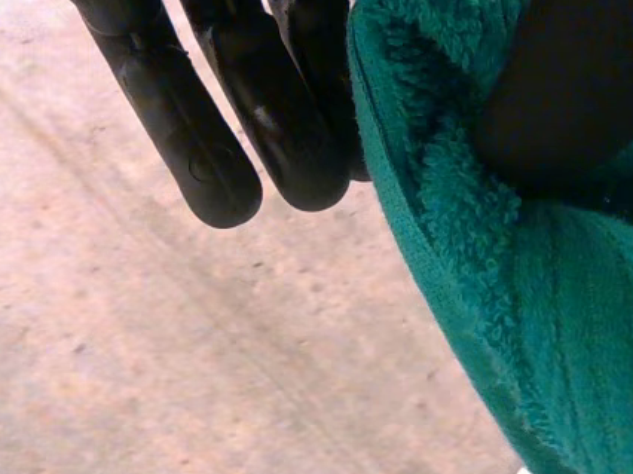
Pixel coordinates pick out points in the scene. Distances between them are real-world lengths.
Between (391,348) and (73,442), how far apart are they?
374 millimetres

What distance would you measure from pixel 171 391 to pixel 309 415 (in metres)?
0.162

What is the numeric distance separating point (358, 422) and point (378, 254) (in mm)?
217

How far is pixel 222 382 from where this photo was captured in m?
0.701

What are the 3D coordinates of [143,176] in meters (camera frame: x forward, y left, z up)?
(0.753, 0.214, 0.077)

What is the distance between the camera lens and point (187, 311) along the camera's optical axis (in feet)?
2.350

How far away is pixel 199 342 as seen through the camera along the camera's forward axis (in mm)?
709

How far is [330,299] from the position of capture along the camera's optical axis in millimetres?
757

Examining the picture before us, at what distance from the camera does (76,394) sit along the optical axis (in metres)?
0.667

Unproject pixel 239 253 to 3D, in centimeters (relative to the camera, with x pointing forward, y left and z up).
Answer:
(75.0, 9.4, -2.0)

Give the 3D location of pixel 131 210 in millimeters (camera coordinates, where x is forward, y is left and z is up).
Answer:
(737, 223, 33)

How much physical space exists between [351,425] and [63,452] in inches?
12.38

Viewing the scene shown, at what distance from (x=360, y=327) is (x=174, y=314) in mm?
228

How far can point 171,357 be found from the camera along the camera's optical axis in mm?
697

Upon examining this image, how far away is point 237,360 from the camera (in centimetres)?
71.1

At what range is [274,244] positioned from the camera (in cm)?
76.2

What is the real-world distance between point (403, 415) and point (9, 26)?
70.2 cm

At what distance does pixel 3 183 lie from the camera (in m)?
0.716

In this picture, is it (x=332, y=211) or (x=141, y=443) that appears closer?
(x=141, y=443)

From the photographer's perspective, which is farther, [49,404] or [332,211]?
[332,211]
